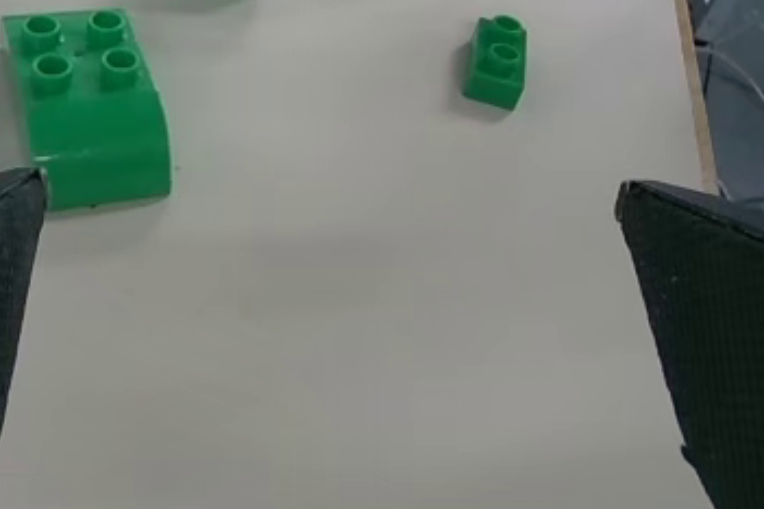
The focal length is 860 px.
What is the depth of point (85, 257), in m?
0.173
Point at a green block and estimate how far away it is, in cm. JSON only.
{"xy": [88, 96], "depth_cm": 18.2}
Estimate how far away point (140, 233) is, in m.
0.180
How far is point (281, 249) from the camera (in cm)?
18.2
